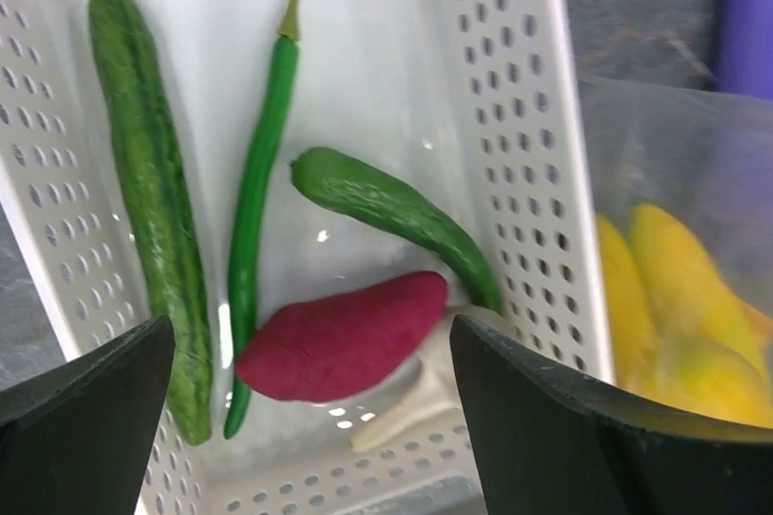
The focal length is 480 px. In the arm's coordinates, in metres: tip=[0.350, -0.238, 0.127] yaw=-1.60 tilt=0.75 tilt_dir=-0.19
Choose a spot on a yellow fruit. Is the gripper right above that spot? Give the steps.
Yellow fruit: pixel (694, 305)
Where the gripper would land: (283, 273)
Error right in the picture ~ 0.203 m
Error up in the picture ~ -0.016 m
Picture right, in the arm's axes = (cos(yaw), sin(yaw)) = (cos(-1.60), sin(-1.60)) = (-0.029, -1.000)
Picture up, in the arm's axes = (-sin(yaw), cos(yaw)) = (1.000, -0.029)
Move = error right * picture right + error up * picture up = 0.203 * (-0.029, -1.000) + (-0.016) * (1.000, -0.029) = (-0.022, -0.203) m
New position = tip + move = (0.350, -0.238) + (-0.022, -0.203) = (0.328, -0.441) m
Length of the move = sqrt((-0.022)**2 + (-0.203)**2) = 0.204 m
Lined up (within 0.02 m)? 0.204 >= 0.02, so no
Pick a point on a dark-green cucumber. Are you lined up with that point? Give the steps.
Dark-green cucumber: pixel (145, 141)
Where the gripper would land: (283, 273)
Error right in the picture ~ -0.061 m
Error up in the picture ~ 0.064 m
Picture right, in the arm's axes = (cos(yaw), sin(yaw)) = (cos(-1.60), sin(-1.60)) = (-0.029, -1.000)
Picture up, in the arm's axes = (-sin(yaw), cos(yaw)) = (1.000, -0.029)
Move = error right * picture right + error up * picture up = -0.061 * (-0.029, -1.000) + 0.064 * (1.000, -0.029) = (0.066, 0.059) m
New position = tip + move = (0.350, -0.238) + (0.066, 0.059) = (0.416, -0.179) m
Length of the move = sqrt(0.066**2 + 0.059**2) = 0.089 m
Lined up (within 0.02 m)? 0.089 >= 0.02, so no
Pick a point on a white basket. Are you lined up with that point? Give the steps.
White basket: pixel (436, 80)
Where the gripper would land: (283, 273)
Error right in the picture ~ 0.081 m
Error up in the picture ~ 0.099 m
Picture right, in the arm's axes = (cos(yaw), sin(yaw)) = (cos(-1.60), sin(-1.60)) = (-0.029, -1.000)
Picture up, in the arm's axes = (-sin(yaw), cos(yaw)) = (1.000, -0.029)
Move = error right * picture right + error up * picture up = 0.081 * (-0.029, -1.000) + 0.099 * (1.000, -0.029) = (0.097, -0.084) m
New position = tip + move = (0.350, -0.238) + (0.097, -0.084) = (0.447, -0.322) m
Length of the move = sqrt(0.097**2 + (-0.084)**2) = 0.128 m
Lined up (within 0.02 m)? 0.128 >= 0.02, so no
